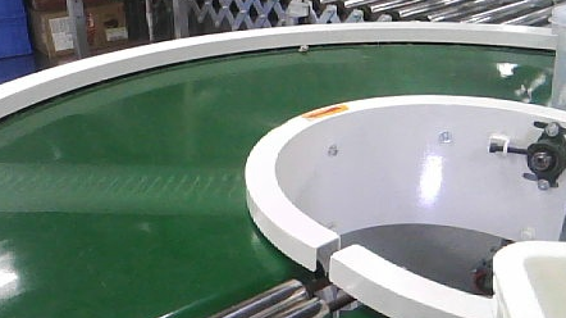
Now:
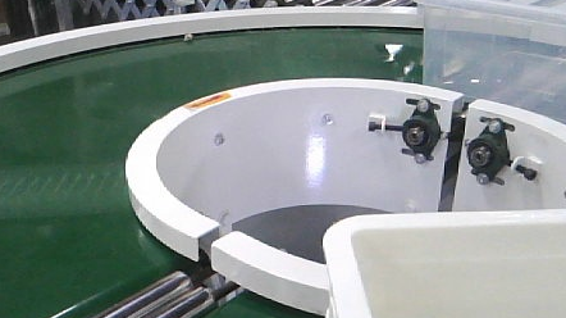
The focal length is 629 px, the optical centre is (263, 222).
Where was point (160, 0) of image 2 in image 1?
[274, 11]
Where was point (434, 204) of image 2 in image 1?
[556, 233]
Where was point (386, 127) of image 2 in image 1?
[508, 149]
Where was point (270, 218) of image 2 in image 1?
[376, 233]
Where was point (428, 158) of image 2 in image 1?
[552, 185]
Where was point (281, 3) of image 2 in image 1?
[395, 17]
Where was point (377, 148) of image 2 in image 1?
[497, 170]
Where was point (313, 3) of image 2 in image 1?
[429, 19]
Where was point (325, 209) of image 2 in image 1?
[436, 229]
